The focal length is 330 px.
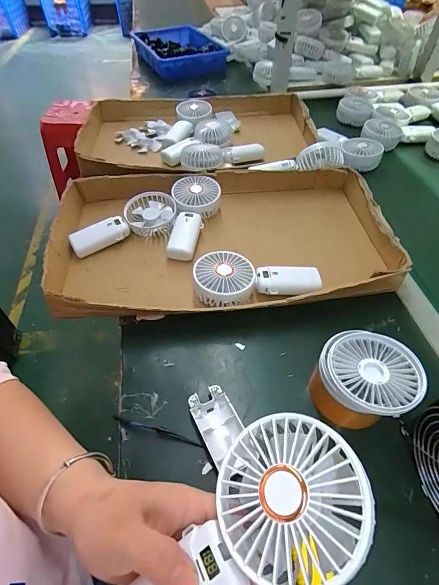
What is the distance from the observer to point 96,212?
64.2 cm

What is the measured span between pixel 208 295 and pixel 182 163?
373 millimetres

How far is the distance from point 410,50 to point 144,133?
0.828 m

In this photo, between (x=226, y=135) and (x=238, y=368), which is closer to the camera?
(x=238, y=368)

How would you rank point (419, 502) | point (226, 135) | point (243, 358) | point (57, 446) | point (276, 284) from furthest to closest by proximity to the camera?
point (226, 135) → point (276, 284) → point (243, 358) → point (419, 502) → point (57, 446)

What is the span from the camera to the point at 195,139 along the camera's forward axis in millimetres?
763

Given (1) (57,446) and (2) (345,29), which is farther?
(2) (345,29)

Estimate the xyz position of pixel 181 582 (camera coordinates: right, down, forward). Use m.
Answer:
(-0.021, 0.160, 0.183)

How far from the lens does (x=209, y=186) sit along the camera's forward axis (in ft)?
1.971

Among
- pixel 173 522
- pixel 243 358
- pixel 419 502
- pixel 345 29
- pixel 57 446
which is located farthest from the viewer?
pixel 345 29

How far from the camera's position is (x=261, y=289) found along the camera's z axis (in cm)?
47.9

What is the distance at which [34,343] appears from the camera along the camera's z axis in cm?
131.5

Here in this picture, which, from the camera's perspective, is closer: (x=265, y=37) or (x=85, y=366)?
(x=265, y=37)

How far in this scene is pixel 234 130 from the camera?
0.828 m

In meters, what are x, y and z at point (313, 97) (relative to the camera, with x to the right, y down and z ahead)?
(0.272, -0.566, 0.963)

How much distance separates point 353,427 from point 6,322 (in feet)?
4.097

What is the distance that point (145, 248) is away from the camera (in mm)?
564

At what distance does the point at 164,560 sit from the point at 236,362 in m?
0.256

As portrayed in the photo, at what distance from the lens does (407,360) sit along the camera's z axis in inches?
13.24

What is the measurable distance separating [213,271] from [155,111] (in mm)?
620

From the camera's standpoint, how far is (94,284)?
50.6 centimetres

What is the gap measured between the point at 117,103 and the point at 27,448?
844 millimetres

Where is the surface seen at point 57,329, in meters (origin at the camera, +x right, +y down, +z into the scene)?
(-0.646, 0.149, 1.330)
